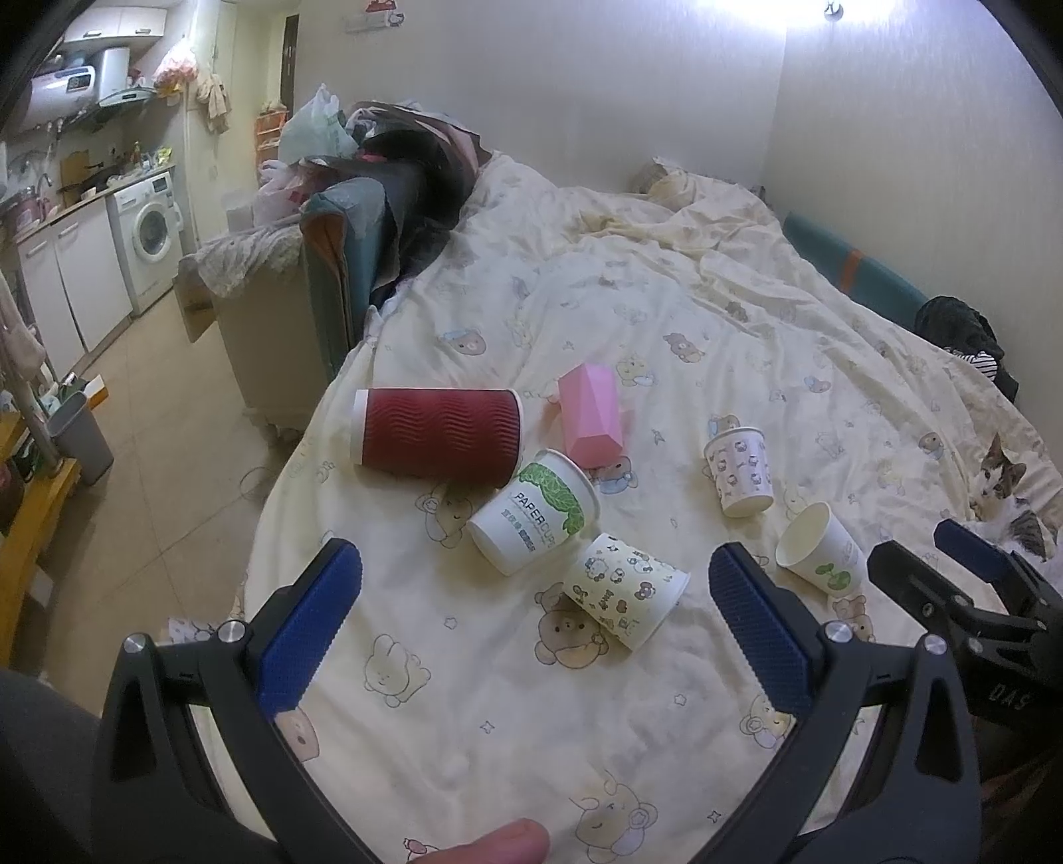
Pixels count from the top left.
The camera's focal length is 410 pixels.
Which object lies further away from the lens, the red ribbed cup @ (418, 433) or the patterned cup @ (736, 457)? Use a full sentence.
In this photo, of the red ribbed cup @ (418, 433) and the patterned cup @ (736, 457), the more distant one is the patterned cup.
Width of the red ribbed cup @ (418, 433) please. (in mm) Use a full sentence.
The estimated width of the red ribbed cup @ (418, 433) is 69 millimetres.
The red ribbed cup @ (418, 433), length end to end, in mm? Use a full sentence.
In the real world, the longest dimension of the red ribbed cup @ (418, 433) is about 127 millimetres.
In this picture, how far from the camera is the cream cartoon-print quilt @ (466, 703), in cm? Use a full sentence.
The cream cartoon-print quilt @ (466, 703) sits 21.2 centimetres from the camera.
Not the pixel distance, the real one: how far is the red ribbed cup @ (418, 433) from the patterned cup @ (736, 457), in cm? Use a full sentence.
The vector from the red ribbed cup @ (418, 433) to the patterned cup @ (736, 457) has a length of 28.6 centimetres.
